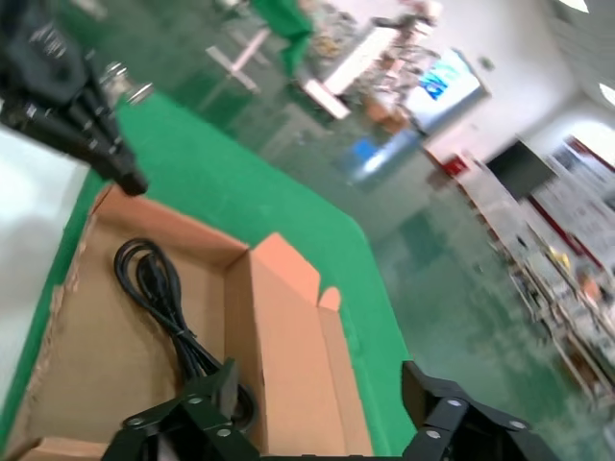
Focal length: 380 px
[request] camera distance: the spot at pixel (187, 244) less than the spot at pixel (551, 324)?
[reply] Yes.
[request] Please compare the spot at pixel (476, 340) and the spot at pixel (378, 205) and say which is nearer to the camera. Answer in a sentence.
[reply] Weighing the spot at pixel (476, 340) against the spot at pixel (378, 205) for camera distance, the nearer is the spot at pixel (476, 340).
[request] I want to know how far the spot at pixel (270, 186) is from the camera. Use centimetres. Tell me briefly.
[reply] The spot at pixel (270, 186) sits 73 centimetres from the camera.
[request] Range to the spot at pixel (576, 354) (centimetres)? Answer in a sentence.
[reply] Looking through the camera, the spot at pixel (576, 354) is about 401 centimetres away.
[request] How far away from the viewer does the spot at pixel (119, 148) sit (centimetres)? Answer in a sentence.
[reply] The spot at pixel (119, 148) lies at roughly 32 centimetres from the camera.
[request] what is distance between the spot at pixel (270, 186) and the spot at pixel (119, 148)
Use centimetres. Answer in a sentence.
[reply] The real-world distance between the spot at pixel (270, 186) and the spot at pixel (119, 148) is approximately 42 centimetres.
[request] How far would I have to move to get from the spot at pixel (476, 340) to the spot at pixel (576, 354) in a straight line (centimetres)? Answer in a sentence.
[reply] The straight-line distance between the spot at pixel (476, 340) and the spot at pixel (576, 354) is 185 centimetres.
